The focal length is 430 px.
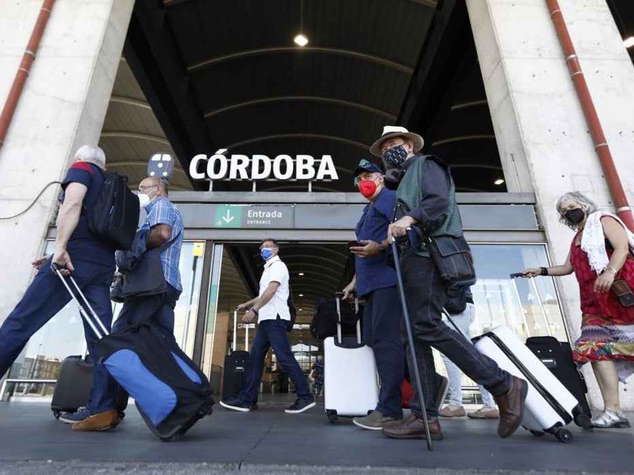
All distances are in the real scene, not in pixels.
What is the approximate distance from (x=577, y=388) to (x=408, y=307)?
7.63 feet

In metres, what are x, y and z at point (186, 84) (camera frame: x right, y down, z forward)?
(-3.82, -4.48, 12.39)

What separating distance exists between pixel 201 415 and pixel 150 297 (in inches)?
39.6

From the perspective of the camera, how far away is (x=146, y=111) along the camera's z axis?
14045 mm

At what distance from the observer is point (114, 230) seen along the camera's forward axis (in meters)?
2.81

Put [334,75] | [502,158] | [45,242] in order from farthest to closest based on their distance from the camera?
[334,75] → [502,158] → [45,242]

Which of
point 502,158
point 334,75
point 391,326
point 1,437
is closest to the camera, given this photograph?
point 1,437

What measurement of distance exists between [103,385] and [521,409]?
257cm

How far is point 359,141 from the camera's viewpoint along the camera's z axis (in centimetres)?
1615

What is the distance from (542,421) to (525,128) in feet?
19.2

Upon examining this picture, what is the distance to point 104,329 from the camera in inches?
117

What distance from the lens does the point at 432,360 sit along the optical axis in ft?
8.96

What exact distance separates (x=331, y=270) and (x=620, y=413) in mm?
20674

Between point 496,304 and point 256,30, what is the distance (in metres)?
9.98

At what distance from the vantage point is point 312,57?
13.3 m

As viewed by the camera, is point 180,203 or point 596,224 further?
point 180,203

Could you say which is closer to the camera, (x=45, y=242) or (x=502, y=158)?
(x=45, y=242)

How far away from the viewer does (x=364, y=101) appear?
1447 centimetres

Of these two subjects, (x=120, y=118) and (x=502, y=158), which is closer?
(x=502, y=158)

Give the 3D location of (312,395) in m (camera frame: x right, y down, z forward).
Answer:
(-0.06, 1.81, 4.90)

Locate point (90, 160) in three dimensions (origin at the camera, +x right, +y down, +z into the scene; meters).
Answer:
(-1.67, -0.57, 3.11)

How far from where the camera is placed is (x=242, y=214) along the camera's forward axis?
7.06 m

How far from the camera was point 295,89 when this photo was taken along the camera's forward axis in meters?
14.4
